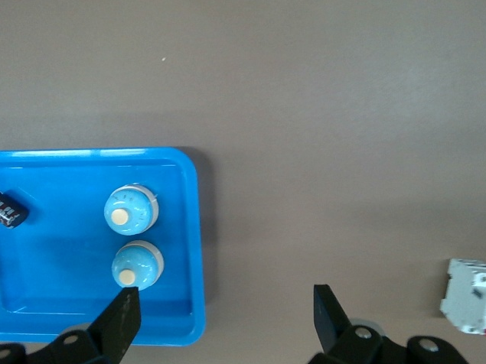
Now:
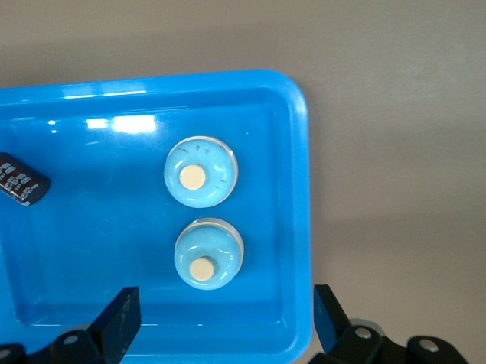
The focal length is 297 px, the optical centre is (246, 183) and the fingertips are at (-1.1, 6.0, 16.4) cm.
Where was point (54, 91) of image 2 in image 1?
[29, 153]
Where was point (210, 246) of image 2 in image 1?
[133, 262]
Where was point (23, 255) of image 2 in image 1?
[8, 262]
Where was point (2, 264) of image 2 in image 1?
out of view
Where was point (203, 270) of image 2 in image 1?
[128, 277]
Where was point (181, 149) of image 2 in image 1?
[114, 197]
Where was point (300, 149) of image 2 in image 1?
[192, 201]
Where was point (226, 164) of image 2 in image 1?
[145, 207]
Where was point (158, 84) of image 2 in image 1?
[98, 152]
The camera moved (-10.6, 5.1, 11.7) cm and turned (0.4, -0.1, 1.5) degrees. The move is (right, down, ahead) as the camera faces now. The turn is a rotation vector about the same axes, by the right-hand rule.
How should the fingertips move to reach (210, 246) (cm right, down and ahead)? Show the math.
Same point in image 1: (133, 262)
Lens distortion: small
With the camera's turn undone = (133, 262) rotated by (-0.4, 0.1, -1.5) degrees = (136, 267)
Shift in x = 136 - 210 = -74 px
Pixels from centre = 136 - 246 = -110 px
Depth = (focal length * move right - pixels from centre * move ahead) / shift = (297 * (-10.6) - (-110) * 11.7) / (-74) = (-3148.2 - (-1287)) / (-74) = -1861.2 / (-74) = 25.2 cm
Right of the camera = (x - centre x) * depth / focal length = (210 - 246) * 25.2 / 297 = -3.1 cm
Down from the camera = (y - centre y) * depth / focal length = (246 - 183) * 25.2 / 297 = 5.3 cm
Offset = (right, down, depth) - fingertips = (-3.1, 5.3, 25.2) - (-1.1, 6.0, 16.4) = (-2.0, -0.7, 8.8) cm
Between the fingers? no
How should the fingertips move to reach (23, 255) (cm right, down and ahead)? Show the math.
Same point in image 1: (8, 262)
Lens distortion: small, but the parallax is too slight for a reliable depth
Estimated depth ~ 29.4 cm
Right of the camera ~ -22.3 cm
Down from the camera ~ 7.2 cm
Offset = (right, down, depth) - fingertips = (-22.3, 7.2, 29.4) - (-1.1, 6.0, 16.4) = (-21.2, 1.2, 13.0) cm
Between the fingers? no
